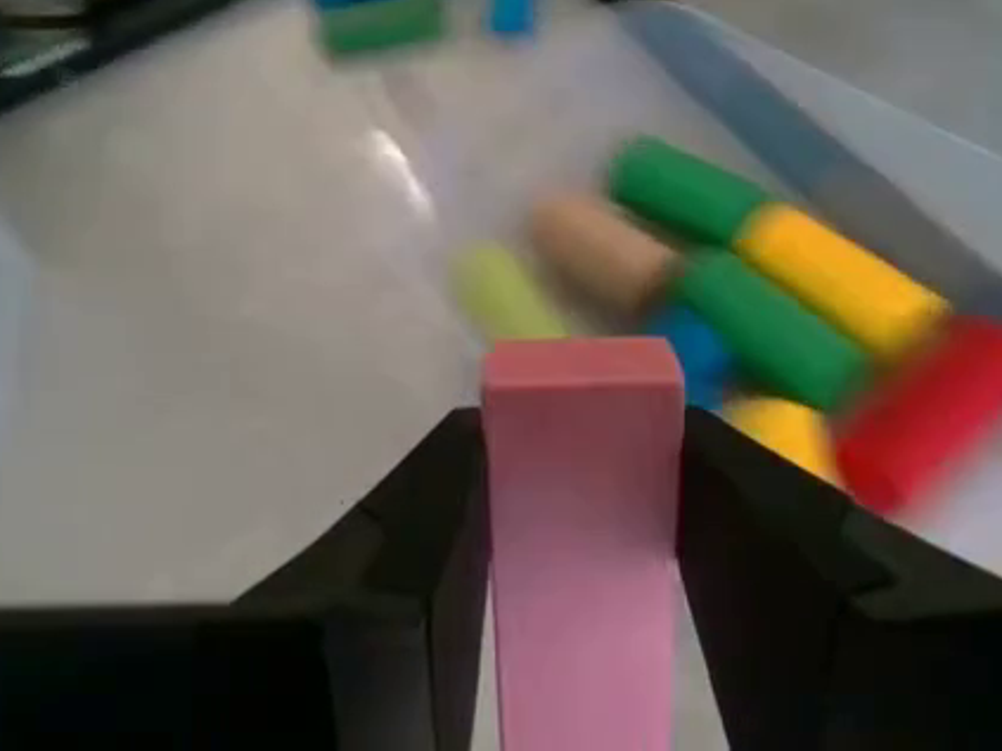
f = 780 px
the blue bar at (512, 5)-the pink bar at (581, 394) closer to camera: the pink bar
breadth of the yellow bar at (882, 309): 1.0 in
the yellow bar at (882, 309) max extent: 2.7 in
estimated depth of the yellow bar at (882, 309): 9.7 in
